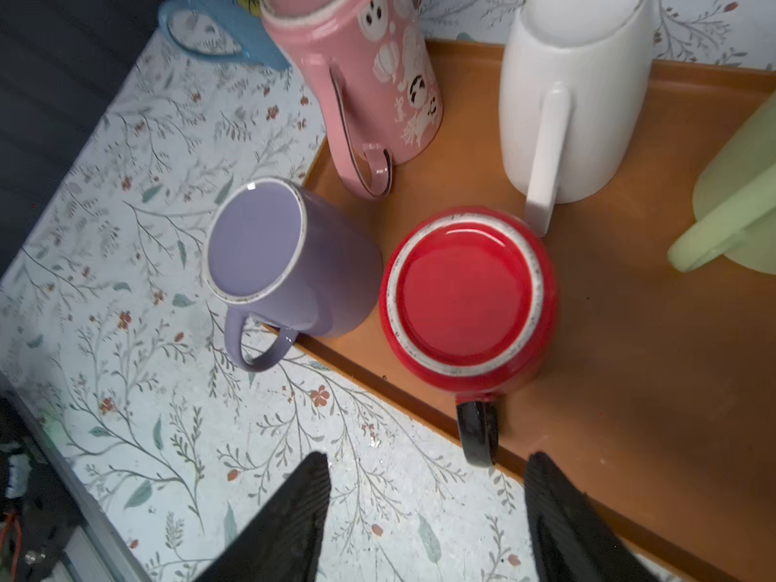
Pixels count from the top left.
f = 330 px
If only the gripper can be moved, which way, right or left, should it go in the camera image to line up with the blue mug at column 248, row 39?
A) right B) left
B)
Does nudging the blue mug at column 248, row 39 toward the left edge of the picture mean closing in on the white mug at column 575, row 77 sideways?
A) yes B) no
B)
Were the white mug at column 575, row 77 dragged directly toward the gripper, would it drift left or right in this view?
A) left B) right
A)
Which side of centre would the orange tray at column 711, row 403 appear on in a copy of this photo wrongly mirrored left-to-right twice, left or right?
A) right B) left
A)
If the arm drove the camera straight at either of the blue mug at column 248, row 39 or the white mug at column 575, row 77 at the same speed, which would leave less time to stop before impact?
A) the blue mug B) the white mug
B)
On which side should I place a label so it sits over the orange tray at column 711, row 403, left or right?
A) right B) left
A)
